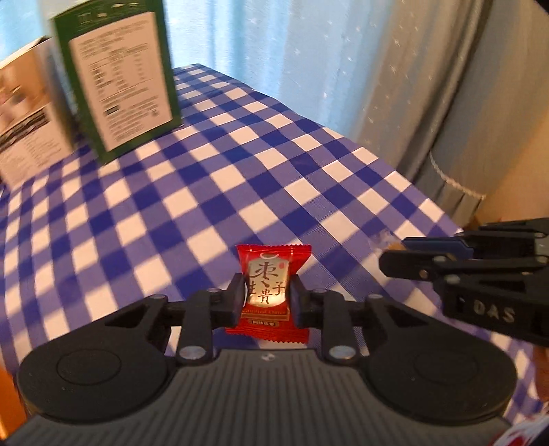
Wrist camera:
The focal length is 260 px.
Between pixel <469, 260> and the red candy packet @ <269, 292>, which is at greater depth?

the red candy packet @ <269, 292>

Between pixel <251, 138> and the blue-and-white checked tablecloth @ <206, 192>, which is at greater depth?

pixel <251, 138>

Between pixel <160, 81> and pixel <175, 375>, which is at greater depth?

pixel <160, 81>

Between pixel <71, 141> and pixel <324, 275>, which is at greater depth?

pixel <71, 141>

